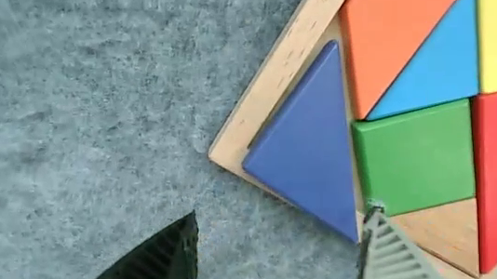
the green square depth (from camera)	13.7 cm
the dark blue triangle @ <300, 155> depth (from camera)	13.5 cm
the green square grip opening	3.6 cm
